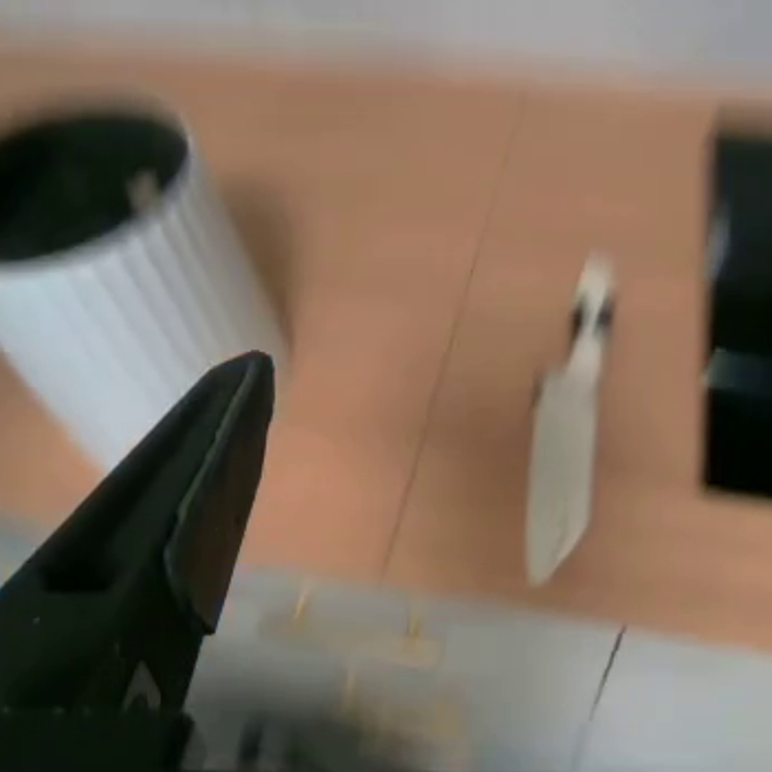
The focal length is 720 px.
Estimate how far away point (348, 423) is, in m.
0.505
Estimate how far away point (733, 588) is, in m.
0.430
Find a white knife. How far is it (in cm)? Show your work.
Location: (568, 396)
Endpoints: (536, 416), (597, 423)
Span in the image = sqrt((597 - 536)**2 + (423 - 416)**2) = 61 px
Actual span ~ 4.1 cm
Depth = focal length * actual span / span in the image = 720 * 4.1 / 61 = 48.4 cm
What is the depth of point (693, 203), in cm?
61.4
